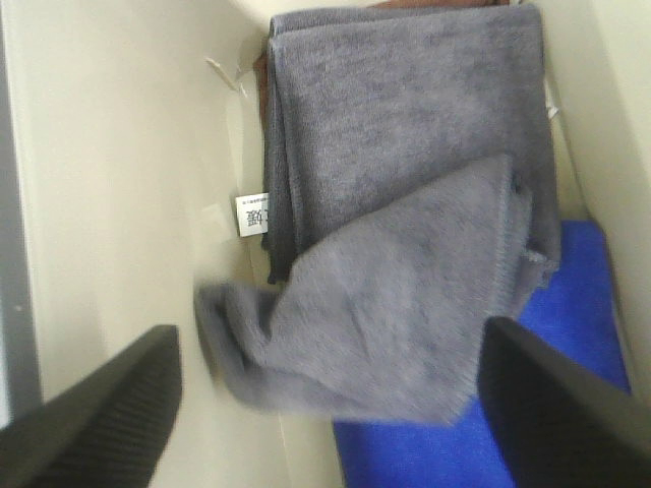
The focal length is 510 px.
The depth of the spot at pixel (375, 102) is 312 mm.
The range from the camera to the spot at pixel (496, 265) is 238 mm.
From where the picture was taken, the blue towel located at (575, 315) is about 298 mm away.
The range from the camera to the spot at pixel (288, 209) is 314 mm.
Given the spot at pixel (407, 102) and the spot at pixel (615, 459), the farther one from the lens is the spot at pixel (407, 102).
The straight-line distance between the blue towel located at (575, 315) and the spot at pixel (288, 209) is 179 mm.
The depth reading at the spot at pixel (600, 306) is 297 mm.
